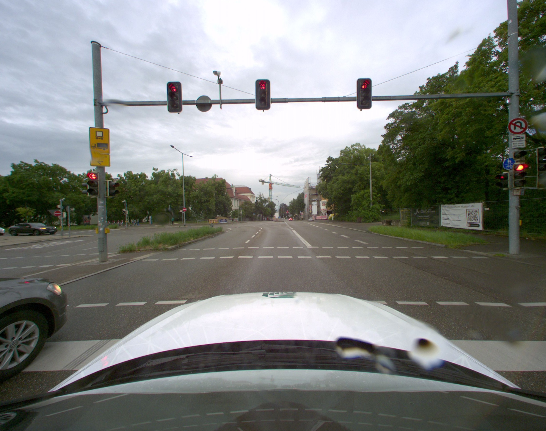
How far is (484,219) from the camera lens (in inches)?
547

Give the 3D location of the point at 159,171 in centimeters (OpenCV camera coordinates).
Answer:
(-3184, -1223, 5927)

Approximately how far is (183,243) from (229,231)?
28.9 ft

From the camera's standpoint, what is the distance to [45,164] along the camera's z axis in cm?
4266

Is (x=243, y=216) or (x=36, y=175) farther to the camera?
(x=243, y=216)

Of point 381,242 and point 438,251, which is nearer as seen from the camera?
point 438,251

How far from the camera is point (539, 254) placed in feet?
23.4

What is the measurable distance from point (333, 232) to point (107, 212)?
5622cm

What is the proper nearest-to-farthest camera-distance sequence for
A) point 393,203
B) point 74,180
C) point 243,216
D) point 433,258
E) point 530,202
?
1. point 433,258
2. point 530,202
3. point 393,203
4. point 74,180
5. point 243,216

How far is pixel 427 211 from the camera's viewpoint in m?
18.0

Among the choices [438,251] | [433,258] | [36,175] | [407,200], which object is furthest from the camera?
[36,175]

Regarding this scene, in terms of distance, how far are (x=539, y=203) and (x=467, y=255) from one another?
6.80 m

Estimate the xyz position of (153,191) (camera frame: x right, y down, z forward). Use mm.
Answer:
(-32817, -6617, 57895)

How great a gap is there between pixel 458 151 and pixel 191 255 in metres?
15.9

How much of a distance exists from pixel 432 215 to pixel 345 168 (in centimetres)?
2724

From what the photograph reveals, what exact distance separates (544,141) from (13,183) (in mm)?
70222

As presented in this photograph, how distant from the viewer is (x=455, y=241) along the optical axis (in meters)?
9.71

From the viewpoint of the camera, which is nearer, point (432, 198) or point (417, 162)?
point (417, 162)

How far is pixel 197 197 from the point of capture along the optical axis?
50.1m

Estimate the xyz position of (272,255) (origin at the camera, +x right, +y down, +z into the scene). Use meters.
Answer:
(-0.03, 1.46, 7.72)

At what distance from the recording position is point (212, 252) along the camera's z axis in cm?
879

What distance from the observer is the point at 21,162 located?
41.6 m

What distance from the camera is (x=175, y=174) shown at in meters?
53.0
